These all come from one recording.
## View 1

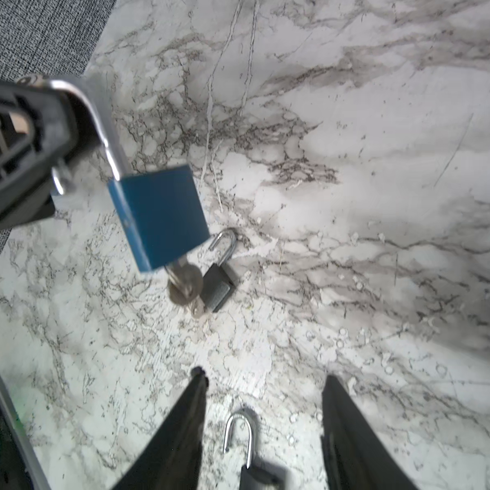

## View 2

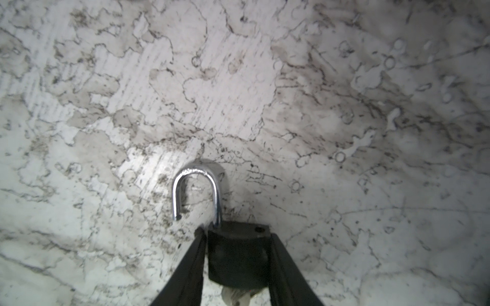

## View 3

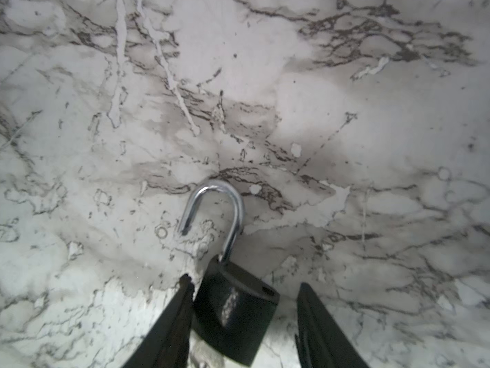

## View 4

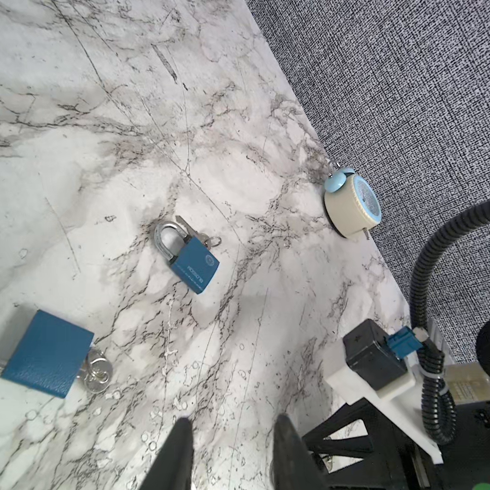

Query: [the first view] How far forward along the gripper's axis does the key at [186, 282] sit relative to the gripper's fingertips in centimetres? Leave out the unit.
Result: 3.6
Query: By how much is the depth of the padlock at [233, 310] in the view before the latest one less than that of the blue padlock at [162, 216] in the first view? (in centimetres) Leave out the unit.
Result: 2.1
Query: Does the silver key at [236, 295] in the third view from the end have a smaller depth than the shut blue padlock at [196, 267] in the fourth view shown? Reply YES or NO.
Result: YES
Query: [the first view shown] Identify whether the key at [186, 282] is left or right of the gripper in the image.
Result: left
